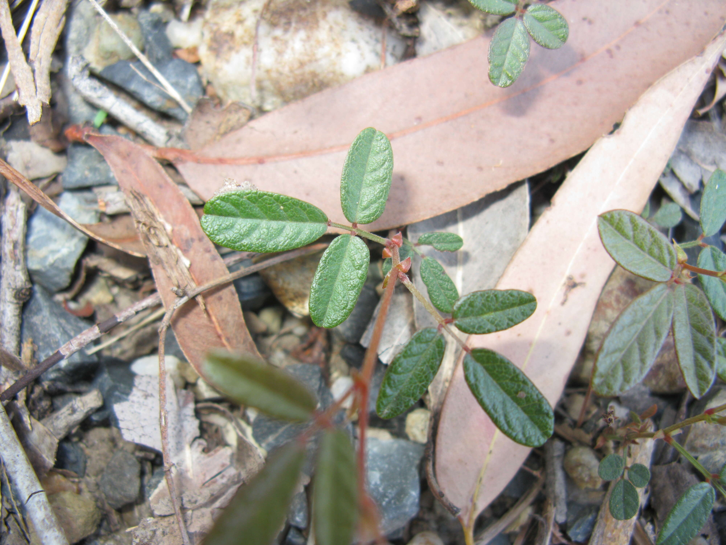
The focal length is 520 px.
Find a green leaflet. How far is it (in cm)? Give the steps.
Location: (261, 221)
Opposite edges: (202, 218), (327, 225)
Apparent size = √((327 − 202)² + (225 − 218)²) = 125 px
Real size ≈ 2.0 cm
Distance = focal length × real size / apparent size = 520 × 2.0 / 125 = 8.3 cm
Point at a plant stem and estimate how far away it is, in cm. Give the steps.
Location: (361, 232)
Opposite edges: (328, 222), (389, 242)
Apparent size = √((389 − 328)² + (242 − 222)²) = 64 px
Real size ≈ 1.1 cm
Distance = focal length × real size / apparent size = 520 × 1.1 / 64 = 8.9 cm
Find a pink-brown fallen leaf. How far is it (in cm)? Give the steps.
Location: (191, 248)
Opposite edges: (119, 137), (228, 349)
Apparent size = √((228 − 119)² + (349 − 137)²) = 238 px
Real size ≈ 4.8 cm
Distance = focal length × real size / apparent size = 520 × 4.8 / 238 = 10.5 cm
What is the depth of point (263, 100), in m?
0.129
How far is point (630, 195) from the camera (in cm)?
10.6
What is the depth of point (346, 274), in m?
0.085
